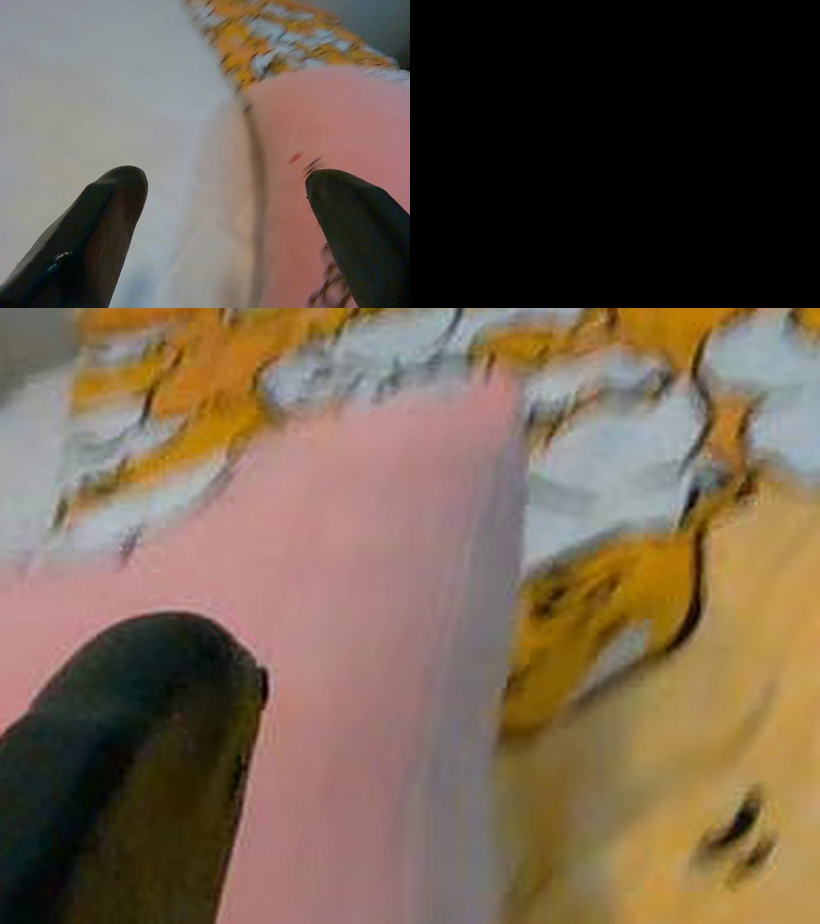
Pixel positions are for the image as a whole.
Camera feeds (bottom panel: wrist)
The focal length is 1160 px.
I'd like the distance from the camera to point x=353, y=480. 13.3 inches.
What distance is there between point x=220, y=751 and point x=775, y=689? 13.0 inches.
Say how far point x=729, y=717 is from point x=647, y=324. 17.6 inches.
distance from camera to point x=729, y=717? 15.3 inches.
Determine the distance from point x=599, y=842 to point x=803, y=663. 4.3 inches.
Give me the range from the camera to point x=647, y=324. 30.2 inches.
Seen from the camera, which is farther off, point x=220, y=751 or point x=803, y=663? Point x=803, y=663.
